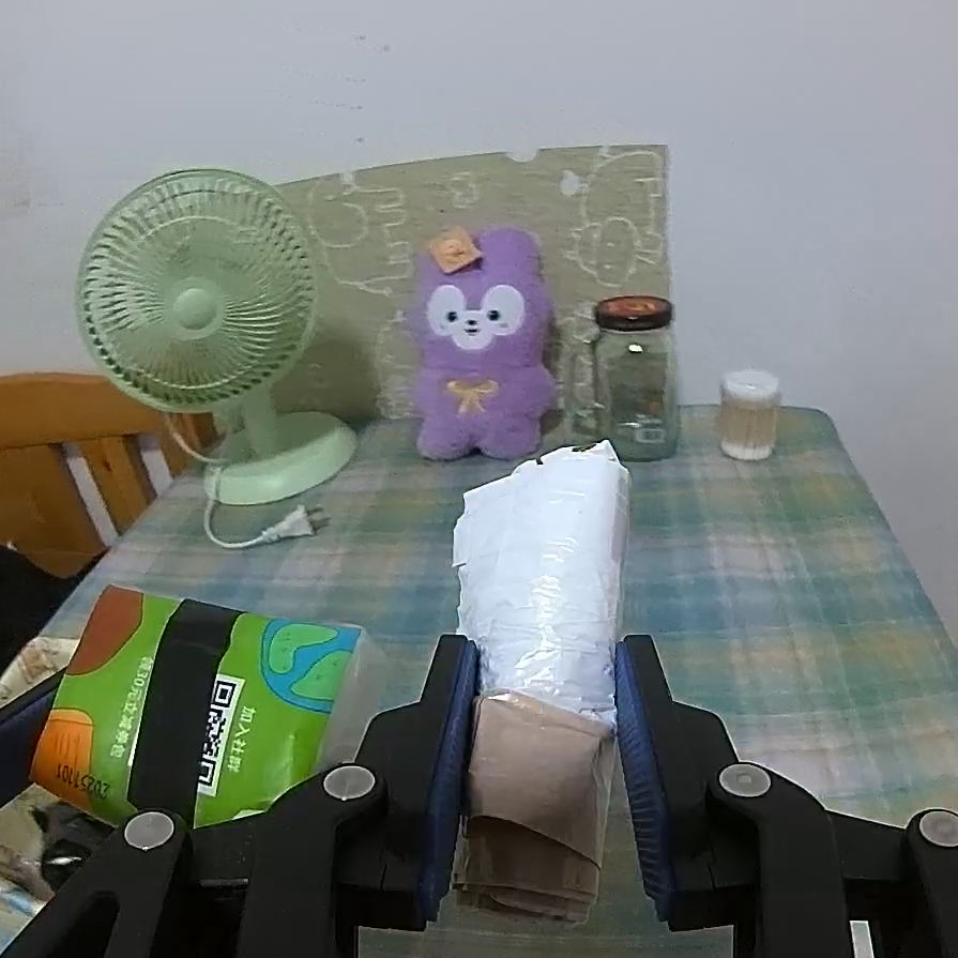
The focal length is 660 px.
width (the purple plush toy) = 12 centimetres
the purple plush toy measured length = 22 centimetres
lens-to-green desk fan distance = 46 centimetres
